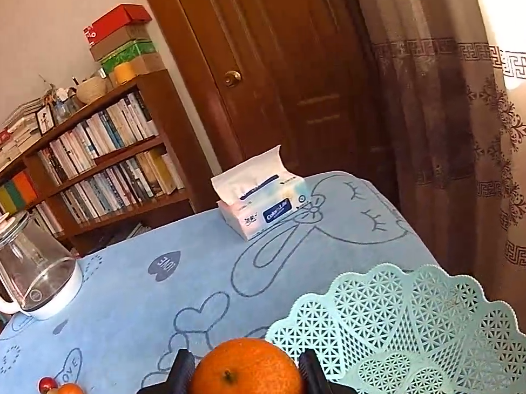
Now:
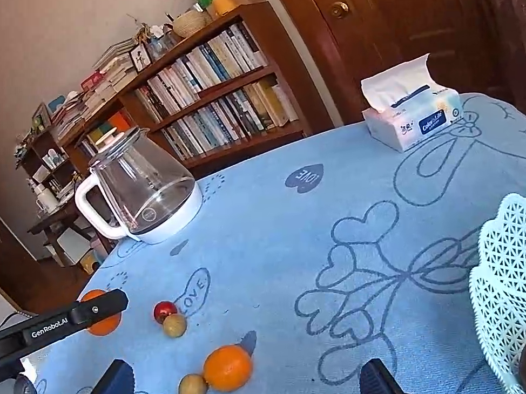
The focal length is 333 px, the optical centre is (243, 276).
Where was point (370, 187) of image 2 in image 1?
[212, 277]
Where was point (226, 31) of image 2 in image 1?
[124, 99]
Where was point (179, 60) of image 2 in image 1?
[79, 125]
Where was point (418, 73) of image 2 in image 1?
[271, 163]
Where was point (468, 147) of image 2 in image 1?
[305, 234]
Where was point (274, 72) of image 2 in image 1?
[163, 142]
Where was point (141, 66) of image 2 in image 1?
[45, 128]
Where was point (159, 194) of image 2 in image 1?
[46, 272]
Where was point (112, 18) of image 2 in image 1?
[25, 74]
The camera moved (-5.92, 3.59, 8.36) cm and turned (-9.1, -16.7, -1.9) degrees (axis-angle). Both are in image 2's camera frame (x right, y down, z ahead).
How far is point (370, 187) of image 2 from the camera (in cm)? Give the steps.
Same point in image 1: (212, 277)
Lens distortion: too large to triangulate
Depth by eye ~ 36.7 cm
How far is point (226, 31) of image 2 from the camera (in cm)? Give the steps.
Same point in image 1: (124, 99)
Lens distortion: too large to triangulate
Depth by eye ~ 104.0 cm
